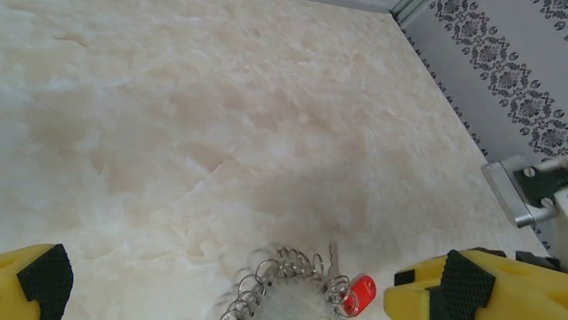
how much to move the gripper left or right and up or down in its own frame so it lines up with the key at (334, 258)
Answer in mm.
right 75, down 197

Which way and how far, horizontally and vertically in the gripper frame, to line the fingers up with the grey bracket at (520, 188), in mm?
right 153, down 55

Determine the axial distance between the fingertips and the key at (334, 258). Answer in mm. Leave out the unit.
200

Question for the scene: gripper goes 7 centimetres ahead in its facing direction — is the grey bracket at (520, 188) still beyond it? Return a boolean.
True

